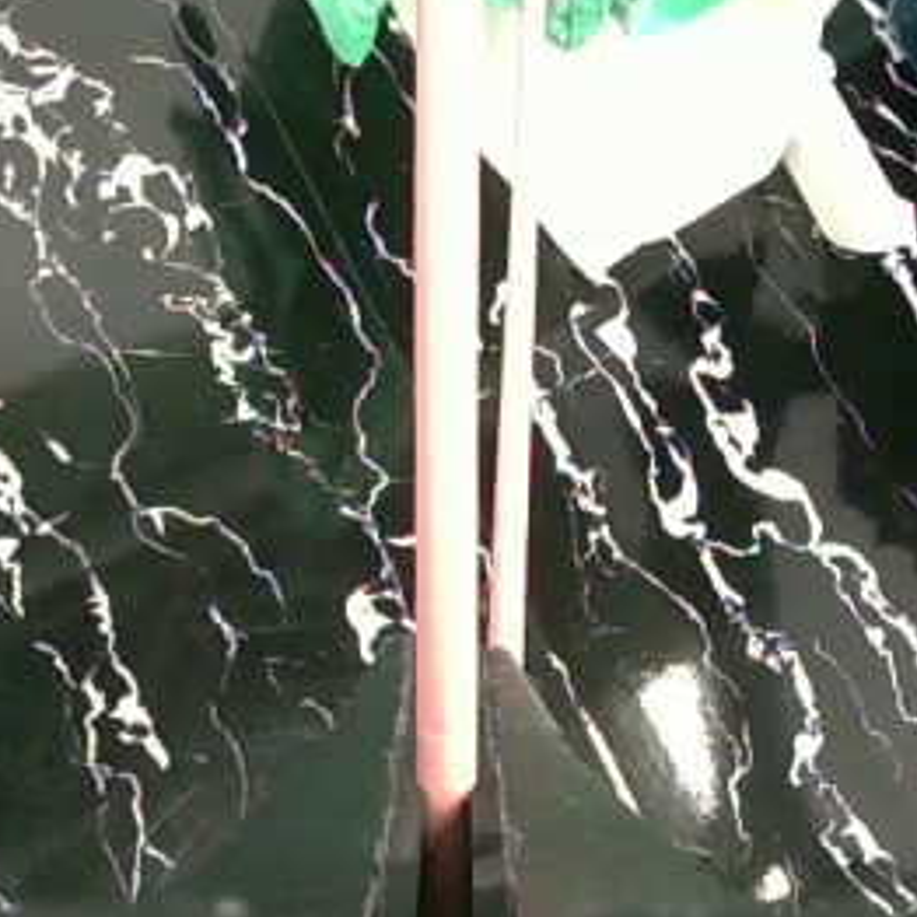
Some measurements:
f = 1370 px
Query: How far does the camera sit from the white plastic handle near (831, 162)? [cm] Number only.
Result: 59.0
